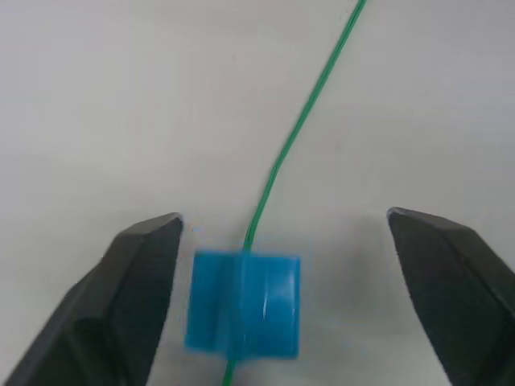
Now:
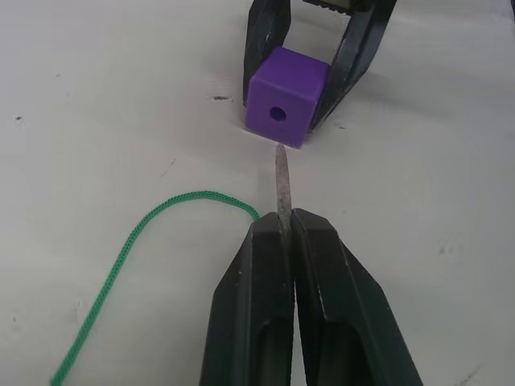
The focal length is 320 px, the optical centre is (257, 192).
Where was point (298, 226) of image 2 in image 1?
on the gripper
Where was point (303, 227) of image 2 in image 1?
on the gripper
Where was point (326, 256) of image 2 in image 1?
on the gripper
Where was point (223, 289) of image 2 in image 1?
on the gripper
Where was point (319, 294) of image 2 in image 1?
on the gripper
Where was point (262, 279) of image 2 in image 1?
on the gripper
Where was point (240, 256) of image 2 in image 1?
on the gripper
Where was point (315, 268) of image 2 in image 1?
on the gripper
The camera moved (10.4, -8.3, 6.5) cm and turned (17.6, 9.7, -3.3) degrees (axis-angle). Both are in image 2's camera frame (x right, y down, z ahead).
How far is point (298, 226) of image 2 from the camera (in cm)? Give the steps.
In image 1: it moves with the camera, so can't triangulate
Estimated depth ≈ 8.2 cm
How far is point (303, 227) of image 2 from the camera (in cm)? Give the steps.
In image 1: it moves with the camera, so can't triangulate
Estimated depth ≈ 7.8 cm
